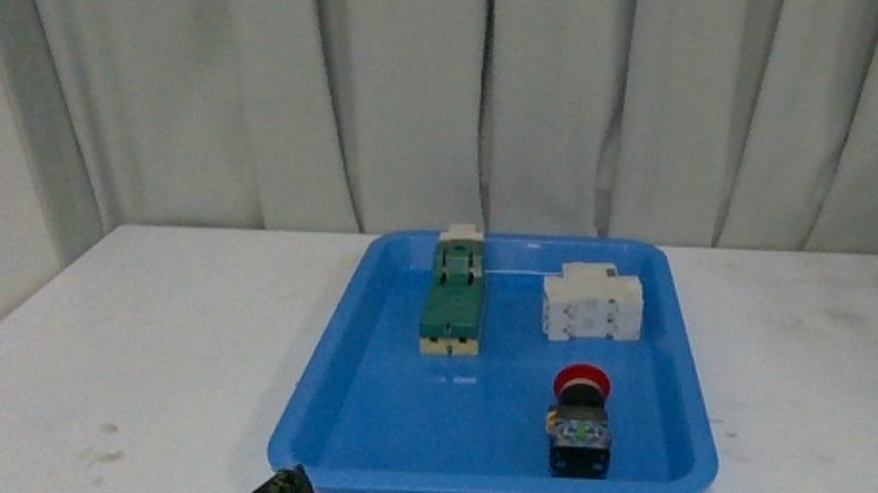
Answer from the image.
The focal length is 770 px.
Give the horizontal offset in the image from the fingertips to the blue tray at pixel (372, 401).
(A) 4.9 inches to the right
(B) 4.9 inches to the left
B
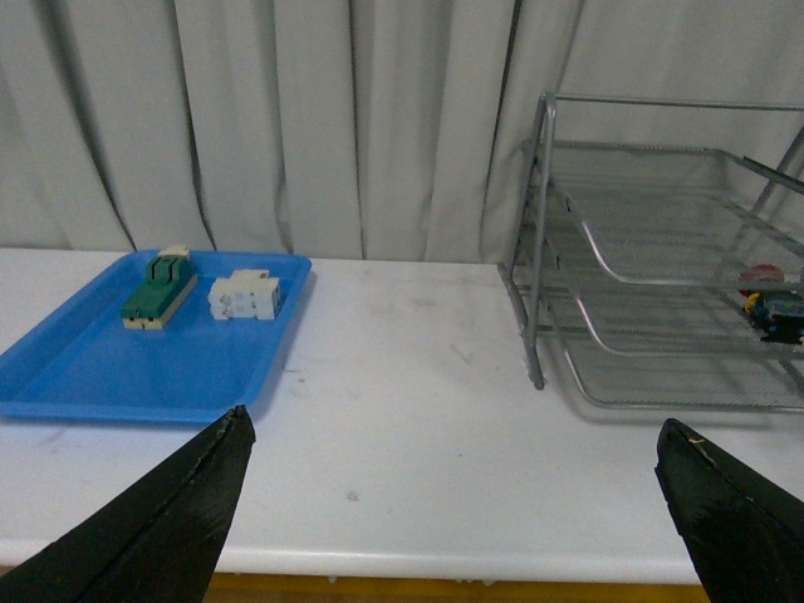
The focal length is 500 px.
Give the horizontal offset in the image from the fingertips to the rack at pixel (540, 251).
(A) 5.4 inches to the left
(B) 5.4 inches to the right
B
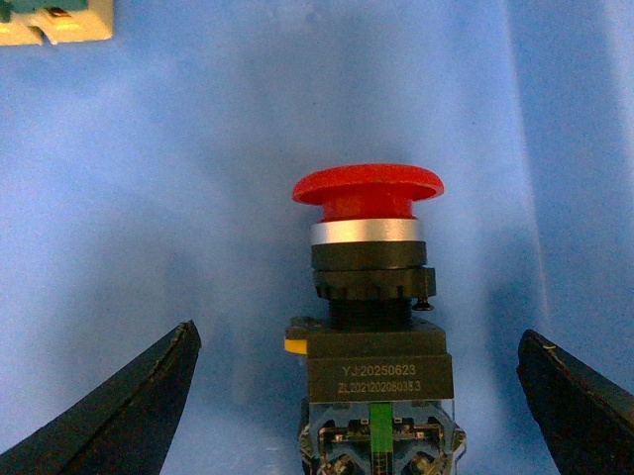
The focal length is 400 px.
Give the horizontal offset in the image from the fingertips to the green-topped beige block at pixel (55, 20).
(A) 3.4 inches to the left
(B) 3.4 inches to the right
A
